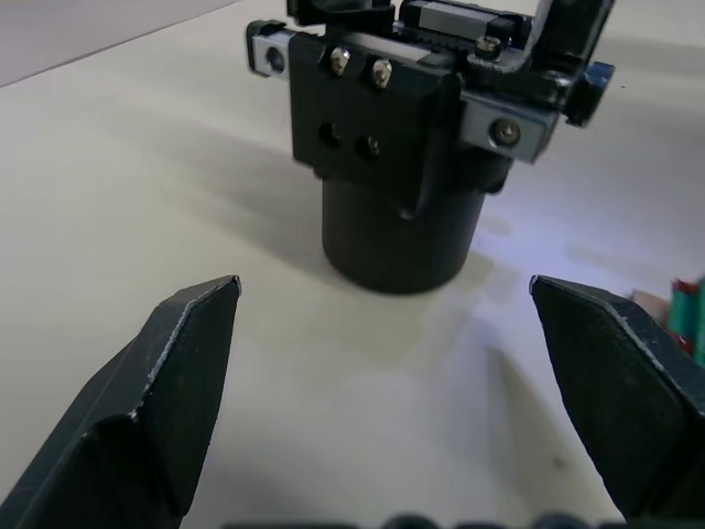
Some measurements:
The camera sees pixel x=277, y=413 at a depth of 10.0 centimeters.
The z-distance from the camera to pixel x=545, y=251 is 14.6 centimeters.
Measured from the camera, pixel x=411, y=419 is 10.2 centimeters away.
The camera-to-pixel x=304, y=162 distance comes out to 10.2 centimeters.
